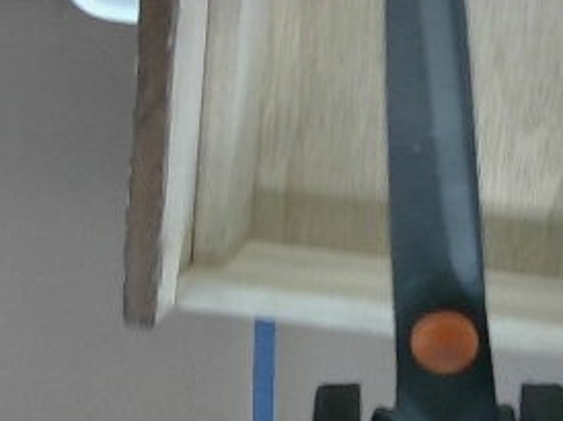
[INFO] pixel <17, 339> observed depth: 0.453 m
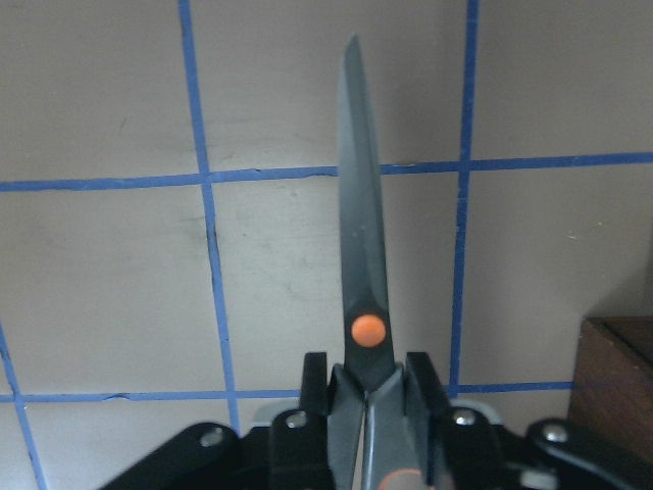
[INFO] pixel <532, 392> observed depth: 0.503 m
